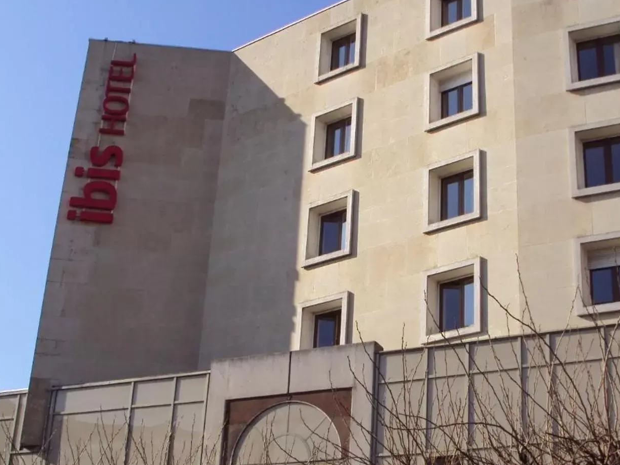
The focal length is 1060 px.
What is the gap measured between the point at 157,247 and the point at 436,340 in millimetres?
10520

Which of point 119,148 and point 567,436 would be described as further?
point 119,148

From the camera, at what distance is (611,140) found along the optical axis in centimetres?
2524

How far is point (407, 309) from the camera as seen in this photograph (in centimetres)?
2606

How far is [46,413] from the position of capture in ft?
92.1

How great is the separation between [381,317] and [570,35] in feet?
28.2

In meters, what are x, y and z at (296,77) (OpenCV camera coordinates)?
(-0.40, -4.73, 32.41)

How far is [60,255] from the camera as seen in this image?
103ft

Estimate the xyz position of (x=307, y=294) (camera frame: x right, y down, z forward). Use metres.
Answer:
(-0.07, 1.67, 28.50)

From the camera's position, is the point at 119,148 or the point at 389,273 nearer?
the point at 389,273

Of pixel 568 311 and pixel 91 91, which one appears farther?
pixel 91 91

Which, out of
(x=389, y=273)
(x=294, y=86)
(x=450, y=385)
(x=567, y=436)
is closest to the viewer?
(x=567, y=436)

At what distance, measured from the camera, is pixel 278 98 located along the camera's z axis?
32577 mm

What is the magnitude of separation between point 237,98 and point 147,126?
3.00 metres

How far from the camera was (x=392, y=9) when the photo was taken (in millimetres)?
30875

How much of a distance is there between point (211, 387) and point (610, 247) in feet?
32.3

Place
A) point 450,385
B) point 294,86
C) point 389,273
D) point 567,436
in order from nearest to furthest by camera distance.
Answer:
point 567,436 < point 450,385 < point 389,273 < point 294,86

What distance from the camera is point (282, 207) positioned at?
3048cm

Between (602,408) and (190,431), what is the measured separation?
393 inches

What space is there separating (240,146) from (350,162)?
15.6 feet

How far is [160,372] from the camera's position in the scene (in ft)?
98.0

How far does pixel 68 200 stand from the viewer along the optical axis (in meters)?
32.3

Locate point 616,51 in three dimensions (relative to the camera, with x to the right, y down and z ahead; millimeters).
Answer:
(7635, -4511, 26256)
